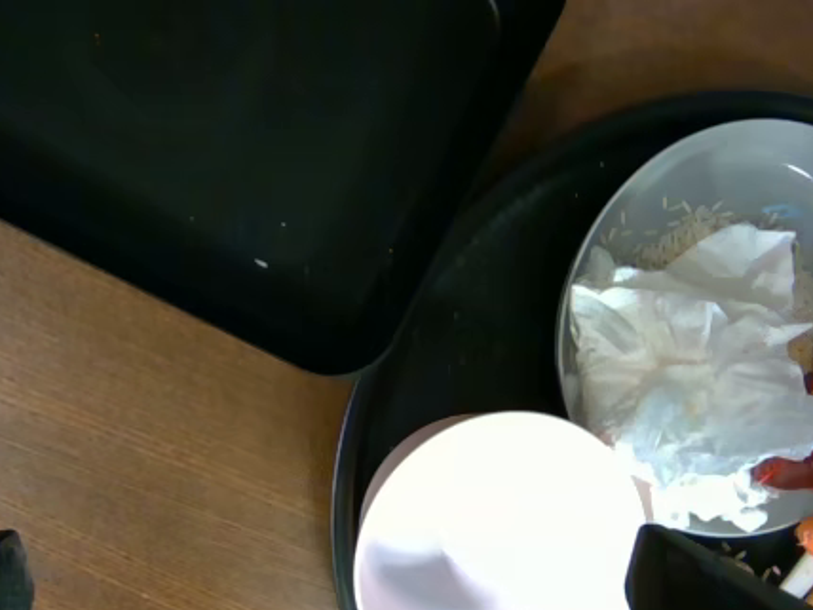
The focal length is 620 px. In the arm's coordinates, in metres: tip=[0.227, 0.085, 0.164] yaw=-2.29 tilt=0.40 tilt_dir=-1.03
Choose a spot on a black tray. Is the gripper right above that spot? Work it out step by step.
Black tray: pixel (470, 363)
Where the gripper would land: (279, 389)
Error right in the picture ≈ 0.085 m
Error up in the picture ≈ 0.011 m
Picture right, in the arm's axes = (cos(yaw), sin(yaw)) = (cos(-2.29), sin(-2.29)) = (-0.659, -0.752)
Picture up, in the arm's axes = (-sin(yaw), cos(yaw)) = (0.752, -0.659)
Move = error right × picture right + error up × picture up = 0.085 × (-0.659, -0.752) + 0.011 × (0.752, -0.659) = (-0.048, -0.071) m
Target = tip + move = (0.227, 0.085) + (-0.048, -0.071) = (0.179, 0.014) m
Distance to move = √((-0.048)² + (-0.071)²) = 0.086 m
Lined up (within 0.02 m)? 0.086 ≥ 0.02, so no
